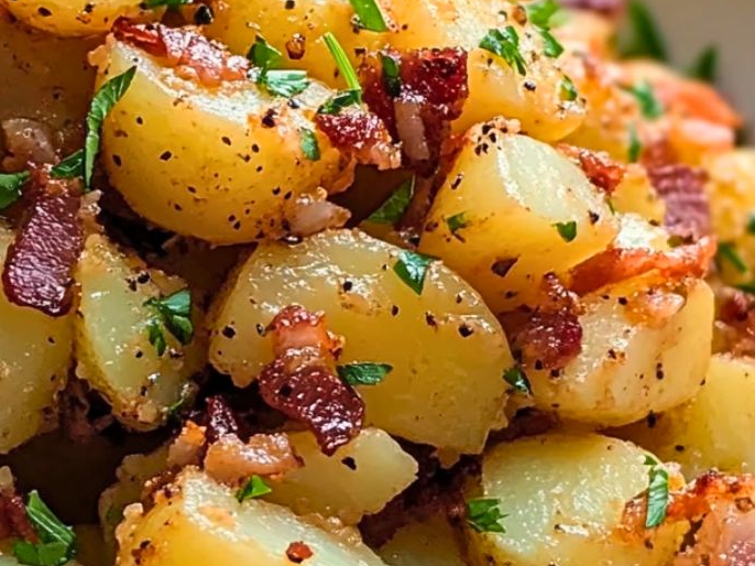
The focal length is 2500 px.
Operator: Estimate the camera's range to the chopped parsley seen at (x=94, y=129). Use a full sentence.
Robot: The chopped parsley seen at (x=94, y=129) has a depth from the camera of 34.5 centimetres.
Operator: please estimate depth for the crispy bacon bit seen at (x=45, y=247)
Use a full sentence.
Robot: Measured from the camera, the crispy bacon bit seen at (x=45, y=247) is 33.9 centimetres away.
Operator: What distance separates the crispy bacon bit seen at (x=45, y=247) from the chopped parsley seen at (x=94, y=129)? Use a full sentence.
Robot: A string stretched from the crispy bacon bit seen at (x=45, y=247) to the chopped parsley seen at (x=94, y=129) would measure 1.8 centimetres.
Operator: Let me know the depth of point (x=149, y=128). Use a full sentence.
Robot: In camera coordinates, point (x=149, y=128) has a depth of 34.1 centimetres.
